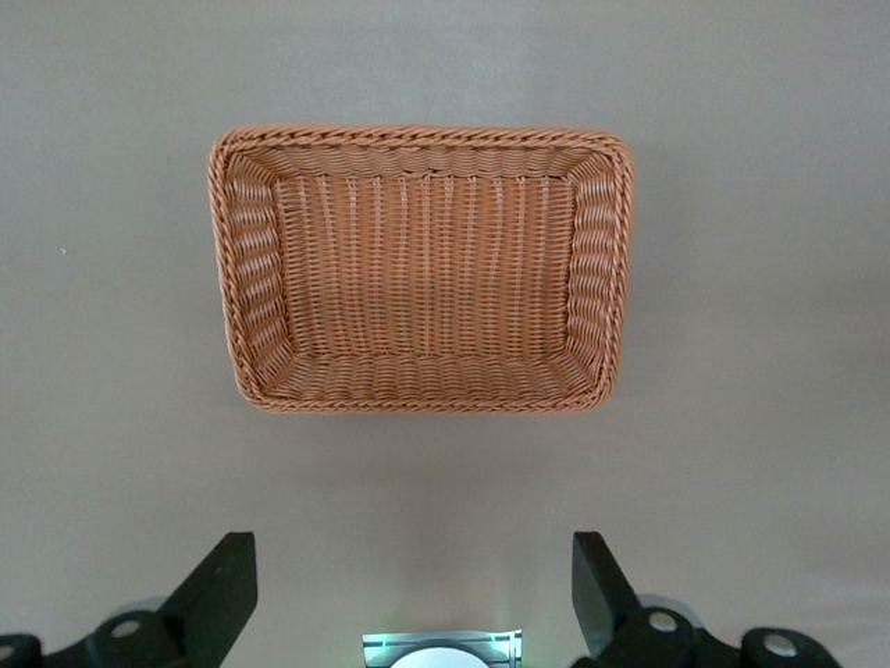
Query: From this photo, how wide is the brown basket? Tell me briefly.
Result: Maybe 23.9 centimetres.
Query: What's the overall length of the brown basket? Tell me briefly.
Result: 34.1 centimetres, roughly.
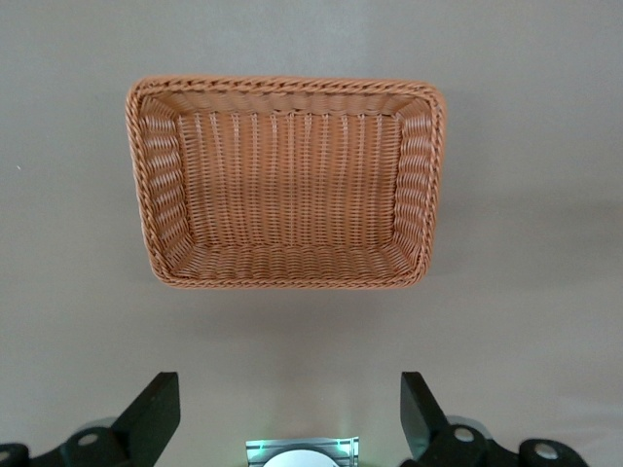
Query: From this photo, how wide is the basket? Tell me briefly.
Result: Maybe 24.1 centimetres.
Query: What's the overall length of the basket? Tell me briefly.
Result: 34.2 centimetres, roughly.
